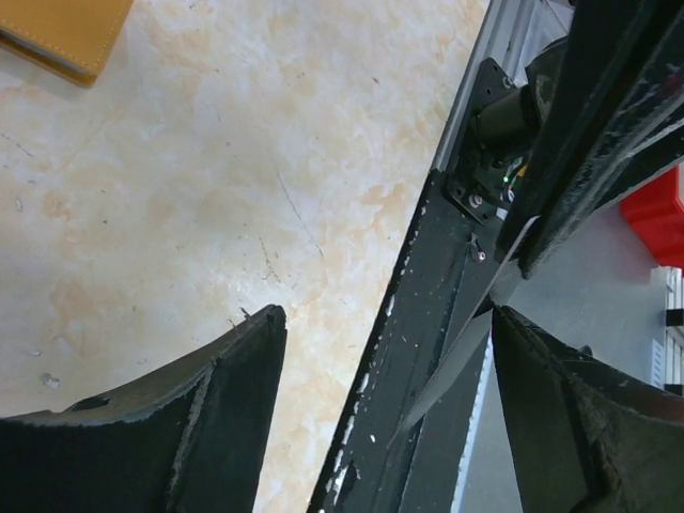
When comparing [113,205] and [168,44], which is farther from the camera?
[168,44]

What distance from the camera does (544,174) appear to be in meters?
0.108

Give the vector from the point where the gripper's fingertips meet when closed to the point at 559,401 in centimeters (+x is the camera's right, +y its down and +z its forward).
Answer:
(2.7, 0.9, -6.3)

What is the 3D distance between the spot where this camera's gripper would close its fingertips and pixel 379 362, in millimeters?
208

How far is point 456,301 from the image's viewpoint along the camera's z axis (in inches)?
15.87

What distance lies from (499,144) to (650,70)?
36.6 cm

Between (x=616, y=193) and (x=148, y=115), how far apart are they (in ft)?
0.838

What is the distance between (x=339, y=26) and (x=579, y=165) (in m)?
0.337

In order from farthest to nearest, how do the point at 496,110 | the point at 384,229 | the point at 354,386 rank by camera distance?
the point at 496,110
the point at 384,229
the point at 354,386

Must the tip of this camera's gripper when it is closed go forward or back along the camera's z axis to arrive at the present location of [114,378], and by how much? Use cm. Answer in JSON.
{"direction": "forward", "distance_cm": 9.9}

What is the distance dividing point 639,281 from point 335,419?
0.560 m

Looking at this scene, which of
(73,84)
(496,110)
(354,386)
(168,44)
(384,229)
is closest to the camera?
(73,84)

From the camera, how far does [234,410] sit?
0.103 metres

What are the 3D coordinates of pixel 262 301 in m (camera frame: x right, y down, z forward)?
(-0.050, 0.029, 0.303)

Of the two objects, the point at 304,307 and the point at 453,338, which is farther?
the point at 453,338

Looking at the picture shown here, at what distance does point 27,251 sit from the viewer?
23.6 cm

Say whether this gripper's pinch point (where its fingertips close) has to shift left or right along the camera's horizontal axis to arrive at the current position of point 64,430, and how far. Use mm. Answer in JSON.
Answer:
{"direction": "left", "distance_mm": 44}

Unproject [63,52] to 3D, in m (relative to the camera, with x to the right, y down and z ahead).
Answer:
(-0.134, -0.099, 0.236)

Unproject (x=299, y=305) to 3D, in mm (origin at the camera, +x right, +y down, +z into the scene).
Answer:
(-28, 33, 318)

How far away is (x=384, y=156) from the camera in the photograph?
39.1 centimetres

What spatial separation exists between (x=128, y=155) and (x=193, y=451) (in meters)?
0.229

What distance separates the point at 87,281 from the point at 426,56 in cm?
36.3

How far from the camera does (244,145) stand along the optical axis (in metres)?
0.315

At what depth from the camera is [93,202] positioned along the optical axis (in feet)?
0.842

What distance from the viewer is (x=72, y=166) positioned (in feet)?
0.833

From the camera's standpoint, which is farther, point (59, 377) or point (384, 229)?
point (384, 229)

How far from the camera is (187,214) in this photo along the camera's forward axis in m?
0.285
